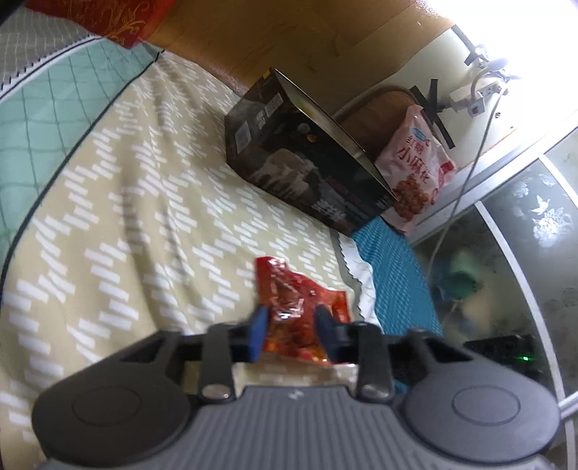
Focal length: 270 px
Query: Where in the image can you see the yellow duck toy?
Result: not in the image
Query: If I drew a straight line from the dark open box at 311,163 to the spot at pixel 161,327, how long would it be in meters? No need to be exact. Number only.
Result: 0.19
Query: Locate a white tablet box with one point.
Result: not in view
Query: How distant is the pink snack bag at 419,170 from the spot at pixel 388,74 in meters? No need to be exact. Number only.
Result: 0.20
Query: Is there a beige patterned bedspread in this image?
Result: yep
Query: What distance is the spot at pixel 131,52 from the camera at in meters? No need to be exact. Number only.
Result: 0.21
Query: How far does the spot at pixel 429,141 lie from the point of view of this shot in meters? No need to be exact. Number only.
Result: 0.48
